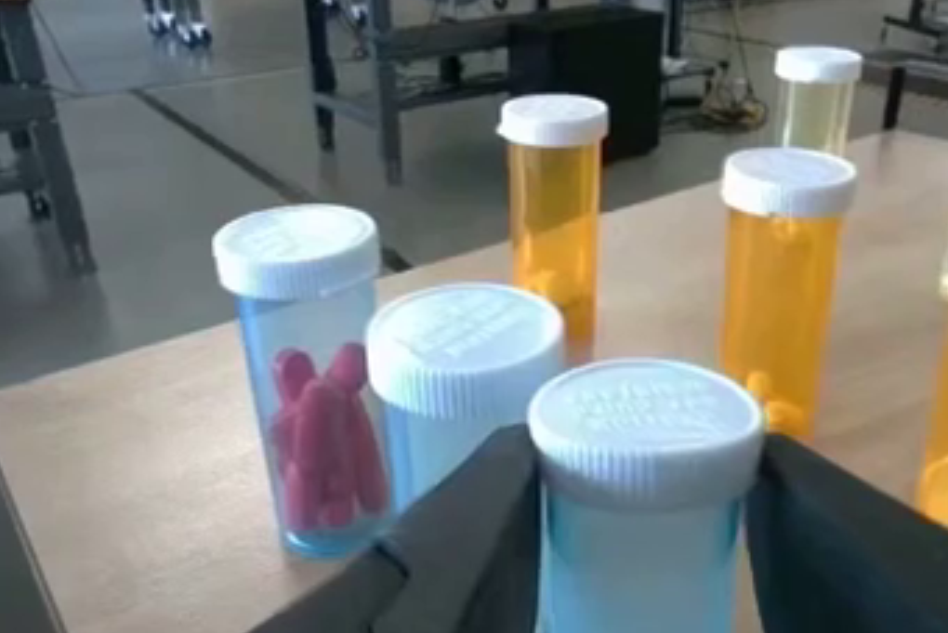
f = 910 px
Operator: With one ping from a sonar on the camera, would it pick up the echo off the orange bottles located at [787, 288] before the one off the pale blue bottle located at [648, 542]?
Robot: No
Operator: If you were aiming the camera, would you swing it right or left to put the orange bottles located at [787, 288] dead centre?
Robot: Right
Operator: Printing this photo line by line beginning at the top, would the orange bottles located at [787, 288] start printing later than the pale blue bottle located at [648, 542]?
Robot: No
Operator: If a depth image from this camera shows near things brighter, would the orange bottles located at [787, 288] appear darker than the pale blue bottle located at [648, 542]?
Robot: Yes
